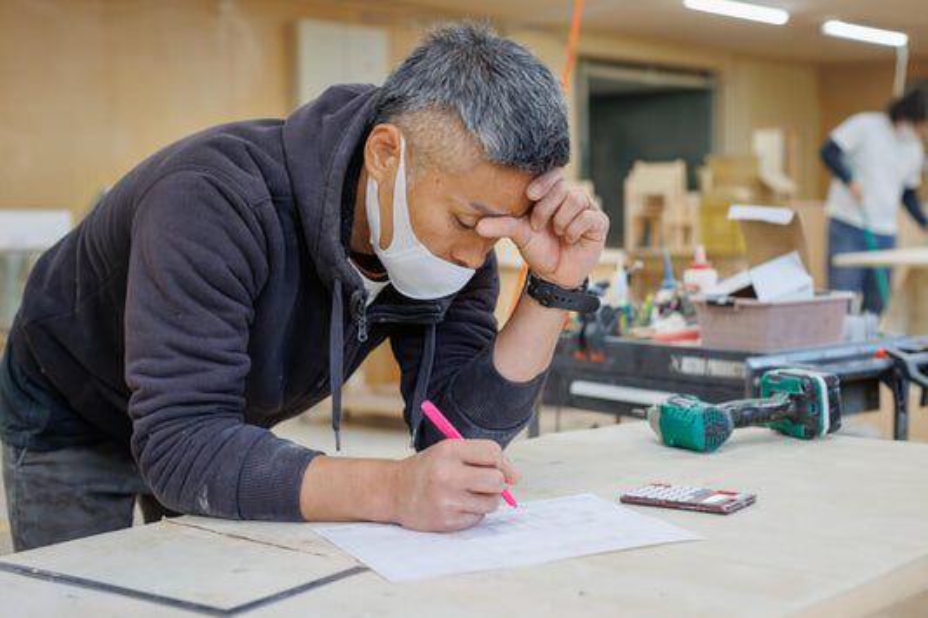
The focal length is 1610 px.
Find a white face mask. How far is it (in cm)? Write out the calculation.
Position in the image: (410, 248)
Opposite edges: (369, 176), (437, 296)
Span in pixels = sqrt((437 - 369)**2 + (296 - 176)**2) = 138 px
Actual span ~ 15.4 cm
Depth = focal length * actual span / span in pixels = 1610 * 15.4 / 138 = 179.7 cm
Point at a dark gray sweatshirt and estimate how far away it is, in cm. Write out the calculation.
Position in the image: (246, 315)
Opposite edges: (26, 305), (491, 326)
Span in pixels = sqrt((491 - 26)**2 + (326 - 305)**2) = 465 px
Actual span ~ 49.8 cm
Depth = focal length * actual span / span in pixels = 1610 * 49.8 / 465 = 172.4 cm
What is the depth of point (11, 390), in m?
1.897
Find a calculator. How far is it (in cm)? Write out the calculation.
Position in the image: (690, 498)
Opposite edges: (618, 497), (756, 500)
Span in pixels = sqrt((756 - 618)**2 + (500 - 497)**2) = 138 px
Actual span ~ 14.0 cm
Depth = focal length * actual span / span in pixels = 1610 * 14.0 / 138 = 163.3 cm
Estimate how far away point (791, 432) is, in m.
1.973
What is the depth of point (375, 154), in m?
1.713
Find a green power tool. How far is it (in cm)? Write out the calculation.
Position in the image: (770, 409)
Opposite edges: (652, 427), (840, 397)
Span in pixels = sqrt((840 - 652)**2 + (427 - 397)**2) = 190 px
Actual span ~ 23.1 cm
Depth = focal length * actual span / span in pixels = 1610 * 23.1 / 190 = 195.7 cm
